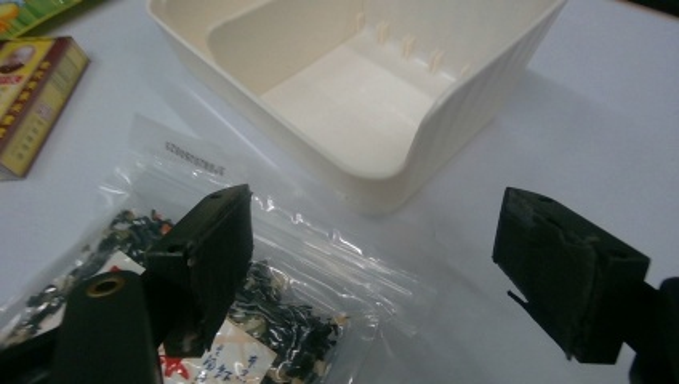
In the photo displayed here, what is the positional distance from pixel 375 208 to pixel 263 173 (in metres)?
0.08

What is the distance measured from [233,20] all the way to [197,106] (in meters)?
0.08

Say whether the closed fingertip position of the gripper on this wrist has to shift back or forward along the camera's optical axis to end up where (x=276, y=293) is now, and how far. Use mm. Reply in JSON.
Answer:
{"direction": "forward", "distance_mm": 44}

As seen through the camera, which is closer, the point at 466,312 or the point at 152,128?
the point at 466,312

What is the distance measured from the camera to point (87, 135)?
0.793 feet

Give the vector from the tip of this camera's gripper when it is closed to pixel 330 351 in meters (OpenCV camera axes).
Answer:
(-0.012, 0.060, 0.033)

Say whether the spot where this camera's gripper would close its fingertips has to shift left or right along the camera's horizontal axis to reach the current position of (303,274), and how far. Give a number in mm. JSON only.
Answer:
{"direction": "left", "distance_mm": 27}

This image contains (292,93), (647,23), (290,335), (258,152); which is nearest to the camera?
(290,335)

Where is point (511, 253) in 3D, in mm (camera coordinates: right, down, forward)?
(41, 15, 82)

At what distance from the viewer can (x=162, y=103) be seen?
0.837 feet

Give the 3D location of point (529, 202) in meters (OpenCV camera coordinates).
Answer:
(0.043, 0.002, 0.077)

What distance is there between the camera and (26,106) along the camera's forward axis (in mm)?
227

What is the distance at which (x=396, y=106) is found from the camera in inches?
9.44

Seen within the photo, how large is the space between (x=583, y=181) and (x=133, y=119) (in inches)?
11.76

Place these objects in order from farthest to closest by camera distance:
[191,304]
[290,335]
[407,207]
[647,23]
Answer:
[647,23] > [407,207] > [290,335] > [191,304]

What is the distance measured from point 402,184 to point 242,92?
0.10 m

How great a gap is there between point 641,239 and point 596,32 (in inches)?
7.27

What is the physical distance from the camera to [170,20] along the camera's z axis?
22.5 centimetres

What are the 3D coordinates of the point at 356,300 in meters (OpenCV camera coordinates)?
(0.009, 0.054, 0.172)

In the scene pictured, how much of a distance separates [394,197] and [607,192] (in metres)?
0.13

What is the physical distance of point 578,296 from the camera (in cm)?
6.6

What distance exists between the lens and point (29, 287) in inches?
7.23

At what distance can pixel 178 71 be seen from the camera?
0.28m

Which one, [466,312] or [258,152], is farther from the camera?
[258,152]

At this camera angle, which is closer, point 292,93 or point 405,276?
point 405,276

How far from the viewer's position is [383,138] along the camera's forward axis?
0.741 feet

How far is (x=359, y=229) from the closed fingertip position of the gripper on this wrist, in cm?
8.2
